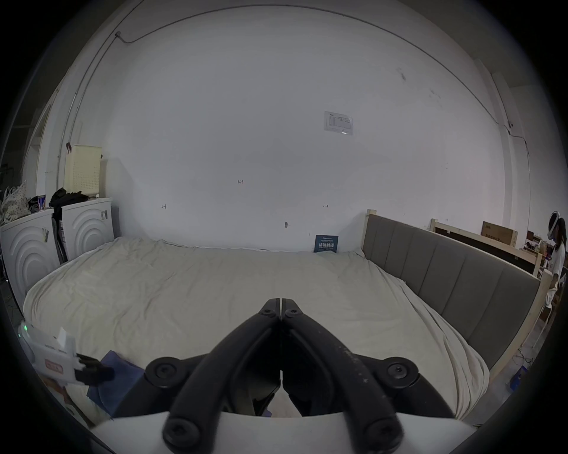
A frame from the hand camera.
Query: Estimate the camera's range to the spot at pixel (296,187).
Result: About 113.1 cm.
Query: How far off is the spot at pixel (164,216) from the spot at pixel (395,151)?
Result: About 194.3 cm.
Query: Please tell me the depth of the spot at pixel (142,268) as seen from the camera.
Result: About 63.8 cm.
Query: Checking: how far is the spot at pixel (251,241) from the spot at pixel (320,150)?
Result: About 81.3 cm.
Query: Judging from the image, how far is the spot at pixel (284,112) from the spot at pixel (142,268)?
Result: About 130.8 cm.
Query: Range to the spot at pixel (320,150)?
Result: About 108.4 cm.
